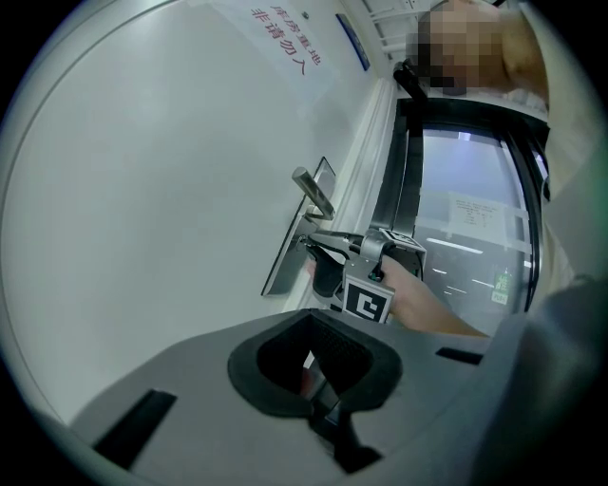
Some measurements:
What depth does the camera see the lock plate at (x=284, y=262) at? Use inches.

11.2

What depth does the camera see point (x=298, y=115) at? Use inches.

9.0

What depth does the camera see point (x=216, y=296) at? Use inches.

7.9

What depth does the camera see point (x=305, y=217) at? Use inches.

11.7

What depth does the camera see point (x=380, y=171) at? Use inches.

22.8

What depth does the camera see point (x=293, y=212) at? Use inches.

11.2

